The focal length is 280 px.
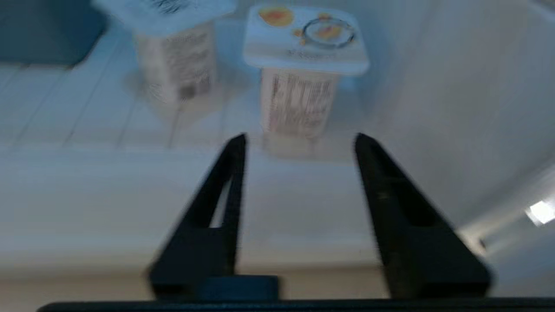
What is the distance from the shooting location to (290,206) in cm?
17.4

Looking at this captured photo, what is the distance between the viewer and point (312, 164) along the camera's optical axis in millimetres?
192

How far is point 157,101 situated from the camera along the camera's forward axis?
21.3 centimetres

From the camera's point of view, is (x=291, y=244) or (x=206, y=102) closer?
(x=291, y=244)

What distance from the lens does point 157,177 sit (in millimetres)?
178

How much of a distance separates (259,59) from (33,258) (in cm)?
17.0

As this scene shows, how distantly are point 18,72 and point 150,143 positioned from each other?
135 mm

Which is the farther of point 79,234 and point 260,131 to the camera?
point 260,131

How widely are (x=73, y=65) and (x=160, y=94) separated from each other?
92 mm

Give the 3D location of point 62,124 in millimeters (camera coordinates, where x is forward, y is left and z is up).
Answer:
(197, 152, 22)

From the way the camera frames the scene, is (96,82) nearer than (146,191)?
No

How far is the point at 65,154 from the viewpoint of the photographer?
182mm

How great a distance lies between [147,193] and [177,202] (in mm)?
19

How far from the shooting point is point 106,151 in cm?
18.6

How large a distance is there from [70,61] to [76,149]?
3.52 inches

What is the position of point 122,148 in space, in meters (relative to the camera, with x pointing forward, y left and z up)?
(0.188, 0.105, 0.005)

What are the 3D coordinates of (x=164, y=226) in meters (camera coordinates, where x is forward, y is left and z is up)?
(0.161, 0.066, -0.040)

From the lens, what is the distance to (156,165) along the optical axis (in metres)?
0.182

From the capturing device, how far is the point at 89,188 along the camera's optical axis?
17.0 cm

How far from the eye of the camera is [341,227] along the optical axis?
0.557ft

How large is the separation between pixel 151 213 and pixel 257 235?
63mm
